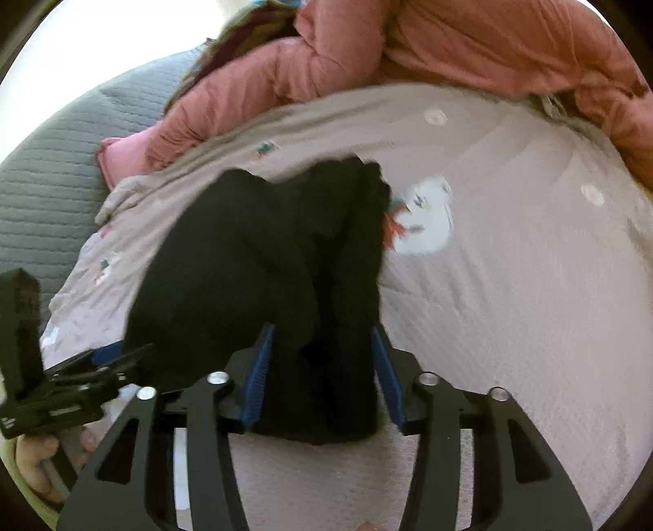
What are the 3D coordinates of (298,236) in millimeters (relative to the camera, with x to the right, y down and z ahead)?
(-16, -20, 155)

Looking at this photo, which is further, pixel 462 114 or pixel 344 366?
pixel 462 114

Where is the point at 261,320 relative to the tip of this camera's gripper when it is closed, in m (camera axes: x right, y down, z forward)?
(-0.035, -0.008, 0.002)

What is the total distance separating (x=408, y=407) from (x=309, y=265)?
9.9 centimetres

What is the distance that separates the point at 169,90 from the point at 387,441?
4.997 feet

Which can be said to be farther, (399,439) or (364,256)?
(364,256)

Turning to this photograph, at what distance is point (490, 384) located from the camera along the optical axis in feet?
0.333

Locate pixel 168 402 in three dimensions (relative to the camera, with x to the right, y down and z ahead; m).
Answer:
(-0.053, 0.045, 0.064)

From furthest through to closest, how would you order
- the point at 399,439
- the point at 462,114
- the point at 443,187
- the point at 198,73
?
the point at 198,73, the point at 462,114, the point at 443,187, the point at 399,439

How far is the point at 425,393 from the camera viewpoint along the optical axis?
69 millimetres

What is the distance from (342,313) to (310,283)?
2.4 centimetres

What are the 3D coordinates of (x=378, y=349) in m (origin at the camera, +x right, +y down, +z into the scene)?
(0.023, 0.034, 0.100)

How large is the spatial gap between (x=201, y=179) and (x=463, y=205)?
0.453 meters

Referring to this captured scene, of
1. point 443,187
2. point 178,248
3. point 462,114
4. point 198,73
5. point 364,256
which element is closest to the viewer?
point 364,256

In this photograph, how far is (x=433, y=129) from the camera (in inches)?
10.96

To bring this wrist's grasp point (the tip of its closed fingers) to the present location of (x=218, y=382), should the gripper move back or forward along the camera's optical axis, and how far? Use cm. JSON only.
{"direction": "back", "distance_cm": 5.7}

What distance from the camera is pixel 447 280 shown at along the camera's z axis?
6.16 inches

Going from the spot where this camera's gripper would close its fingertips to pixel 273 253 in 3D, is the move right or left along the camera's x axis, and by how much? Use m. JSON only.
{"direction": "left", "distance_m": 0.032}

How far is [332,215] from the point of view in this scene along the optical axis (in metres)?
0.166

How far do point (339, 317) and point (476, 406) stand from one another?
0.272ft

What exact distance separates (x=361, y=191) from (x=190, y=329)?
0.506 ft

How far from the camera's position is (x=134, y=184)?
22.21 inches

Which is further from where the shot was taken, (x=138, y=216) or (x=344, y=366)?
(x=138, y=216)

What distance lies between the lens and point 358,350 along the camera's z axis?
4.78 inches

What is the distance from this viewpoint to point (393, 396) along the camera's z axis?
0.247ft

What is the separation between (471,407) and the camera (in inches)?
2.43

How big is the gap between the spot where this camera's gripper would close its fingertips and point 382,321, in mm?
42
